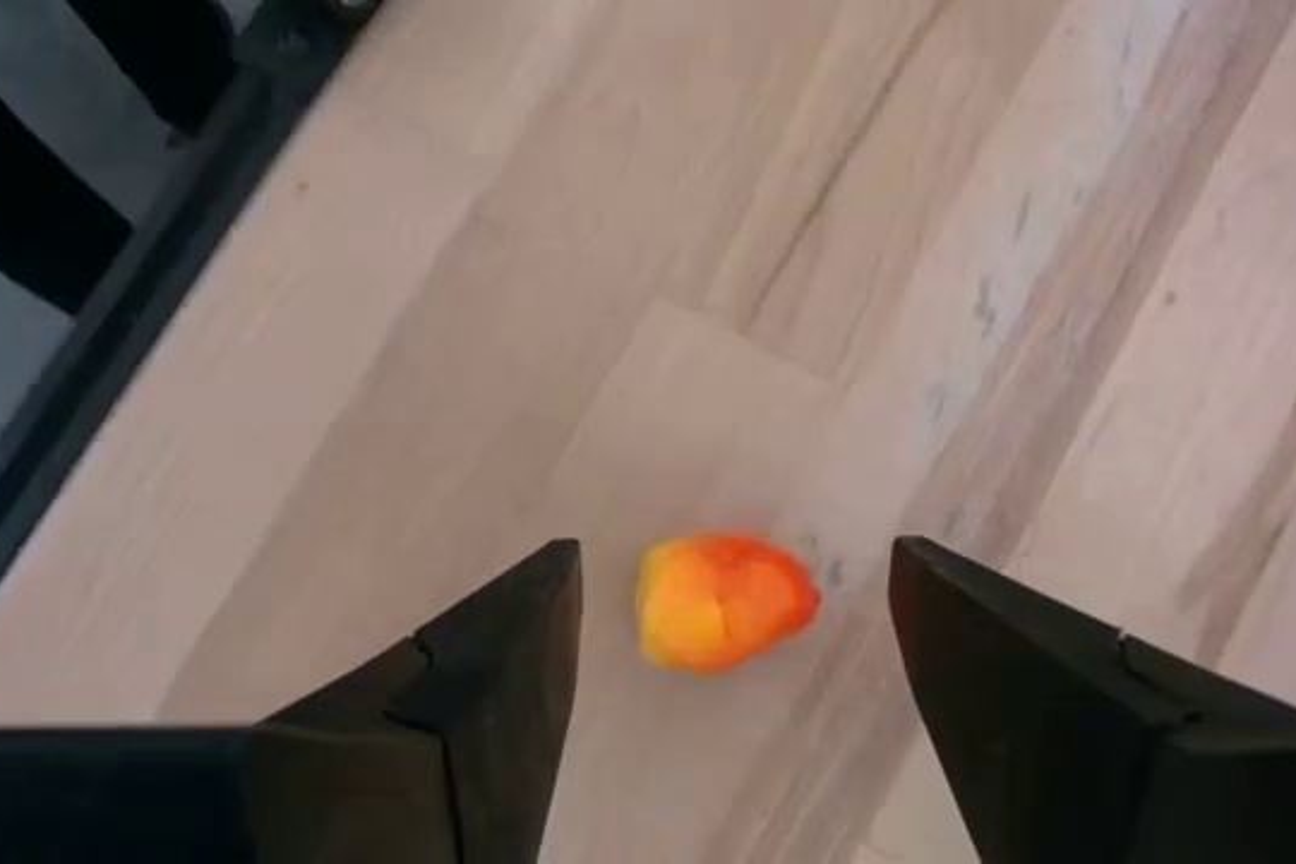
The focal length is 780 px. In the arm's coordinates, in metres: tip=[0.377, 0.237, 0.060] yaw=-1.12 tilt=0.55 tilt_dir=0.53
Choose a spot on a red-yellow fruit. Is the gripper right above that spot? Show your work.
Red-yellow fruit: pixel (726, 601)
Spot straight below the gripper: (726, 570)
Error right in the picture ≈ -0.001 m
Error up in the picture ≈ -0.006 m
Picture right, in the arm's axes = (cos(yaw), sin(yaw)) = (cos(-1.12), sin(-1.12)) = (0.436, -0.900)
Picture up, in the arm's axes = (-sin(yaw), cos(yaw)) = (0.900, 0.436)
Move = error right × picture right + error up × picture up = -0.001 × (0.436, -0.900) + (-0.006) × (0.900, 0.436) = (-0.006, -0.002) m
Goal = tip + move = (0.377, 0.237) + (-0.006, -0.002) = (0.371, 0.235) m
Length of the move = √((-0.006)² + (-0.002)²) = 0.006 m
Lined up (within 0.02 m)? 0.006 < 0.02, so yes
